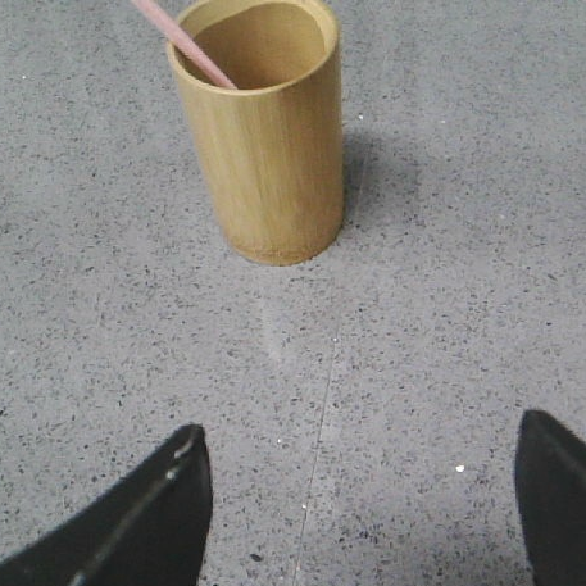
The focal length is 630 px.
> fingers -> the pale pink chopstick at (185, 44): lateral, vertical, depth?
84mm to the left, 75mm up and 214mm forward
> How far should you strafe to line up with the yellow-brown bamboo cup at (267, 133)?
47mm to the left
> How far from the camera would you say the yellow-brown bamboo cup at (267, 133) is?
294mm
